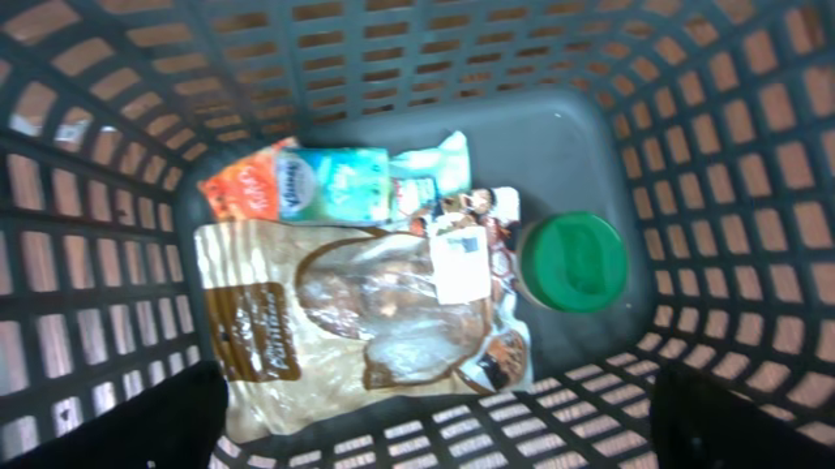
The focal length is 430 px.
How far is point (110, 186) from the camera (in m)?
0.230
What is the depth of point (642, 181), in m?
0.345
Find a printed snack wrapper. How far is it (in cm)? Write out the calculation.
Pixel: (337, 334)
Opposite edges: (211, 335), (514, 297)
Apparent size = √((514 - 211)² + (335 - 297)²) = 305 px
Actual size ≈ 21.6 cm
Depth = focal length · actual size / apparent size = 430 · 21.6 / 305 = 30.5 cm
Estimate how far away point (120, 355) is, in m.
0.213
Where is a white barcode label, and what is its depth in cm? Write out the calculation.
Pixel: (459, 246)
Opposite edges: (456, 229), (464, 302)
Apparent size = √((464 - 456)² + (302 - 229)²) = 73 px
Actual size ≈ 5.1 cm
Depth = focal length · actual size / apparent size = 430 · 5.1 / 73 = 30.0 cm
